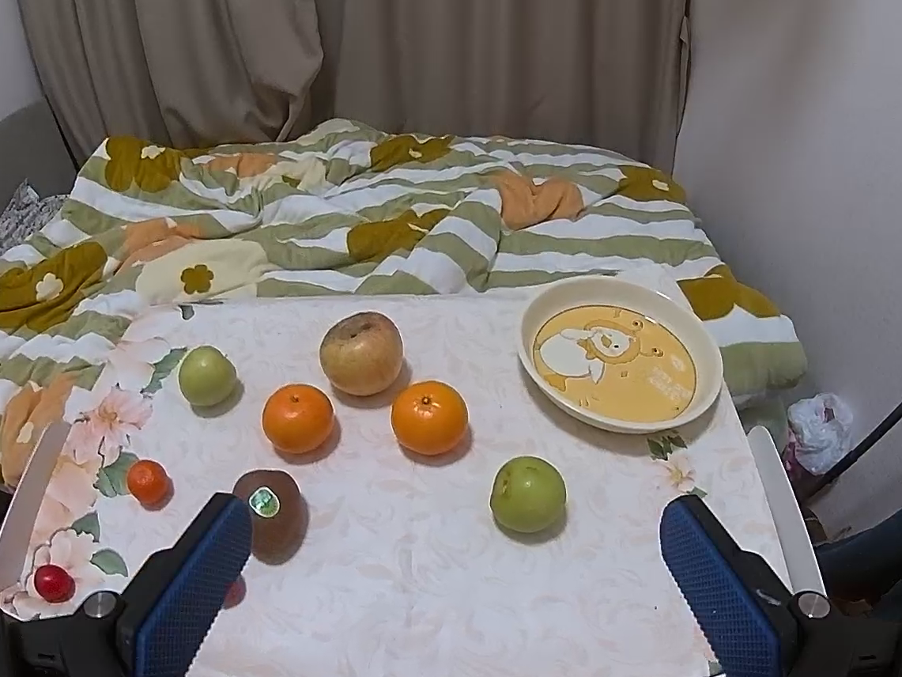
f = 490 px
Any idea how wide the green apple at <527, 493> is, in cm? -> Roughly 5.2 cm
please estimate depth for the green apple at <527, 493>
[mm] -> Roughly 310 mm
